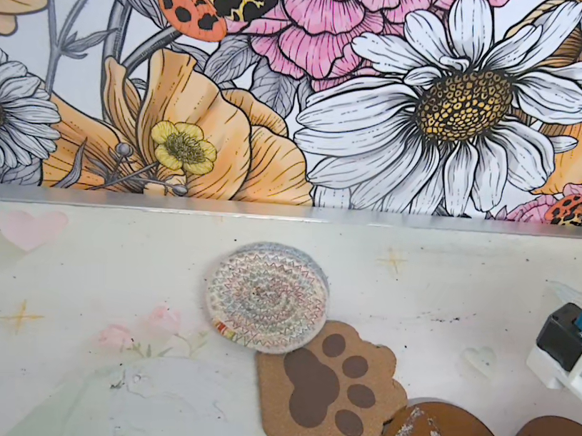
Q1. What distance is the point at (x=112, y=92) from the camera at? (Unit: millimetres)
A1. 489 mm

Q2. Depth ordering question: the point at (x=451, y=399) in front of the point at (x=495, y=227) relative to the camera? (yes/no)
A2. Yes

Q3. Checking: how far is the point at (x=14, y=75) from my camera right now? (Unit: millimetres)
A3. 478 mm

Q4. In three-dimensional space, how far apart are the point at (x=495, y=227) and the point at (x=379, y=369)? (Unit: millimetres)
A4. 287 mm

